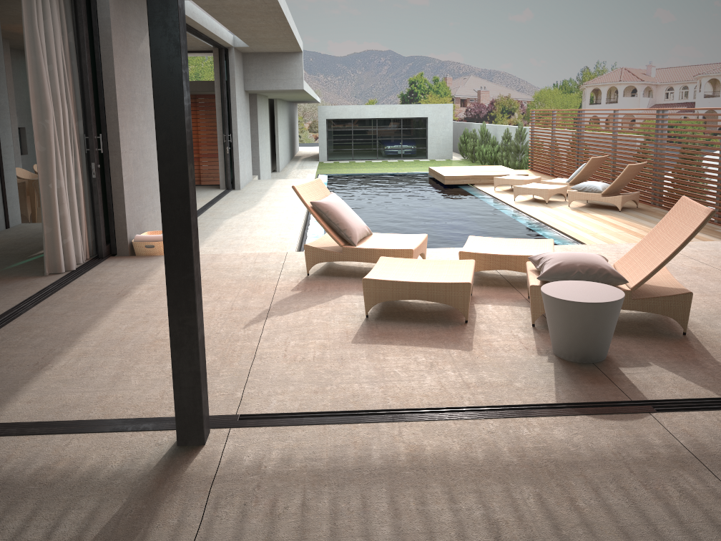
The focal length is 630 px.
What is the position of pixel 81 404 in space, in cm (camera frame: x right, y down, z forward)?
(-144, 69, 334)

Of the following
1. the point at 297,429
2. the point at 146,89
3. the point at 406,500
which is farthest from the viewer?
the point at 146,89

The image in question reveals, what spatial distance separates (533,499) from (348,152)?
30.1m

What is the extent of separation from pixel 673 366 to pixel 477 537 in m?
2.03

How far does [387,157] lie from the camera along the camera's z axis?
31889 millimetres

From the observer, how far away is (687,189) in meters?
10.2

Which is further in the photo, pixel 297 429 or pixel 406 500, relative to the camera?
pixel 297 429

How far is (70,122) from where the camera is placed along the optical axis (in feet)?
19.8

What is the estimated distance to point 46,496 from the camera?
2534 millimetres

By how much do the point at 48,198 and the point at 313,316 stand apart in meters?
2.93

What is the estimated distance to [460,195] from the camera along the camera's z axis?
13224mm

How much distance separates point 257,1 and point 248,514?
24.5 ft

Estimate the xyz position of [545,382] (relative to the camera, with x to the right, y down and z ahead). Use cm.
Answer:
(101, 61, 351)

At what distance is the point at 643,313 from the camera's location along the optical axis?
4610mm

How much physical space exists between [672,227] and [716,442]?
2.00 meters

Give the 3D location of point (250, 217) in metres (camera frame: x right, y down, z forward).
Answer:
(-1.89, -0.91, 10.84)

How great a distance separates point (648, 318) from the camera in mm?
4502

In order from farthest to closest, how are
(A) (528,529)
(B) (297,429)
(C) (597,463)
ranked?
(B) (297,429) > (C) (597,463) > (A) (528,529)

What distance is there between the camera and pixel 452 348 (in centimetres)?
402

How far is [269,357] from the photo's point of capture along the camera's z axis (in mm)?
3922

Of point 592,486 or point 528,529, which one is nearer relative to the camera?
point 528,529

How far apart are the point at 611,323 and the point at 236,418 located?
7.08 feet

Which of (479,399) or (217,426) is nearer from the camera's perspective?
(217,426)
